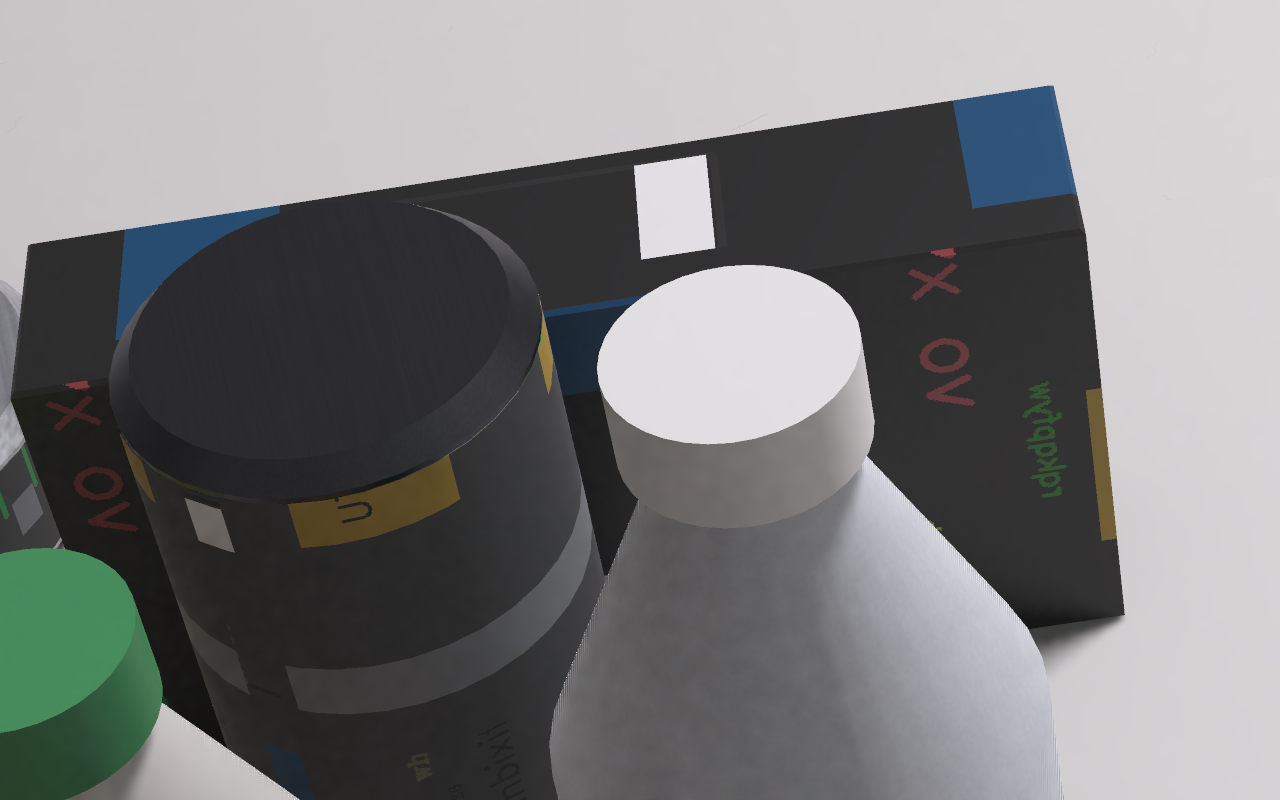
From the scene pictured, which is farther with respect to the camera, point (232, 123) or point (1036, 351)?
point (232, 123)

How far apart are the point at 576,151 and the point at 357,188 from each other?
4.6cm

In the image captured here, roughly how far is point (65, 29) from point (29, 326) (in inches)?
9.14

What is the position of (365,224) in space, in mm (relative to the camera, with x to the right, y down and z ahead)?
(-42, -27, 574)

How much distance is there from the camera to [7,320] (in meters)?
0.711

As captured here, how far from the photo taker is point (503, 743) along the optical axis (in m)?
0.578

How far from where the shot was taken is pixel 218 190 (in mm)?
789

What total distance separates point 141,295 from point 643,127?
18.3cm

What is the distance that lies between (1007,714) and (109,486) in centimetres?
22.2

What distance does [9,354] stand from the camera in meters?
0.703

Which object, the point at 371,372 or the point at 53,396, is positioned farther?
the point at 53,396

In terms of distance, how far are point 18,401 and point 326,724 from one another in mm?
83

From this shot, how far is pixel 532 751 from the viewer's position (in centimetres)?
58.3

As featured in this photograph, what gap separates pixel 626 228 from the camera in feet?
2.022

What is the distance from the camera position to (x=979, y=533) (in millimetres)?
641

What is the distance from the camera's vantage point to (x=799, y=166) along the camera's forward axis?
0.621 m

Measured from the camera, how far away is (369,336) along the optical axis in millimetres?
555

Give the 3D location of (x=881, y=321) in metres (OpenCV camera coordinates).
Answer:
(0.039, -0.013, 0.608)

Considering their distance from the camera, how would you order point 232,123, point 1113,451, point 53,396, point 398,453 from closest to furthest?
point 398,453, point 53,396, point 1113,451, point 232,123

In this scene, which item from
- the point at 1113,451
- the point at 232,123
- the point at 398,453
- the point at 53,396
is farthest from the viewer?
the point at 232,123

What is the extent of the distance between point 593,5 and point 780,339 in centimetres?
40.3

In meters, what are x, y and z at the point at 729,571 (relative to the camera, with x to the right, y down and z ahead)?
(0.010, 0.020, 0.427)
